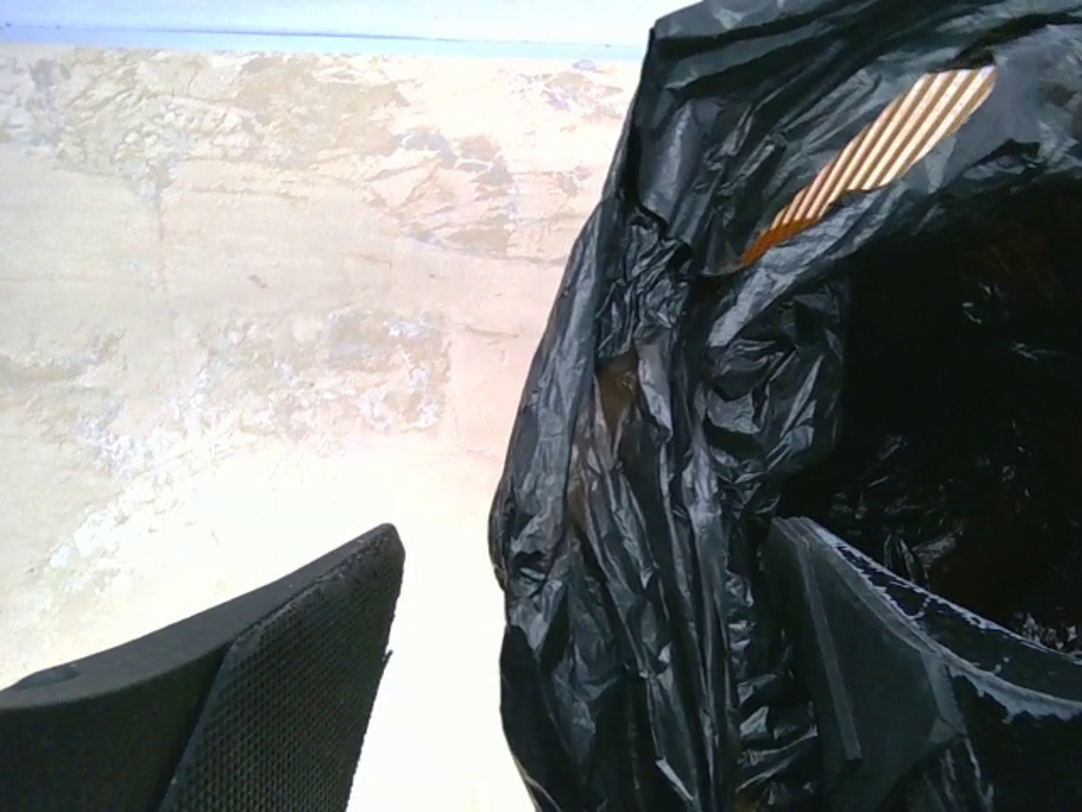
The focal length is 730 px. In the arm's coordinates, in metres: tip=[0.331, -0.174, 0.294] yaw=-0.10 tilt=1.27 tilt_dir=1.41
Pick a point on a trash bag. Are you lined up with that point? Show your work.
Trash bag: at (989, 176)
Going straight down, the gripper lands at: (596, 531)
Offset right in the picture ≈ 0.080 m
Offset up in the picture ≈ 0.072 m
Picture right, in the arm's axes = (cos(yaw), sin(yaw)) = (cos(-0.10), sin(-0.10)) = (0.995, -0.100)
Picture up, in the arm's axes = (-sin(yaw), cos(yaw)) = (0.100, 0.995)
Move = offset right * picture right + offset up * picture up = 0.080 * (0.995, -0.100) + 0.072 * (0.100, 0.995) = (0.087, 0.064) m
Goal = tip + move = (0.331, -0.174) + (0.087, 0.064) = (0.418, -0.110) m
Length of the move = sqrt(0.087^2 + 0.064^2) = 0.108 m
Lined up (within 0.02 m)? 0.108 >= 0.02, so no
